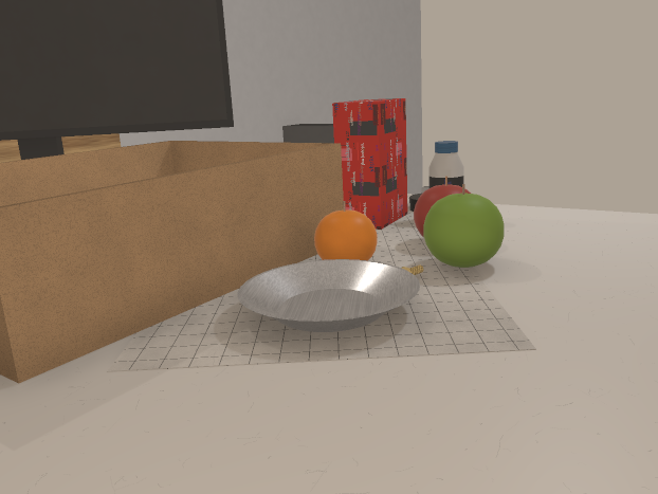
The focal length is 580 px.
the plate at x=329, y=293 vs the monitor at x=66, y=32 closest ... the plate
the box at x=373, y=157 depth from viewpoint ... 29 in
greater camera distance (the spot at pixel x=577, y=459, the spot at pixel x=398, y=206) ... the spot at pixel x=398, y=206
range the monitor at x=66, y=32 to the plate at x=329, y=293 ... 23 in
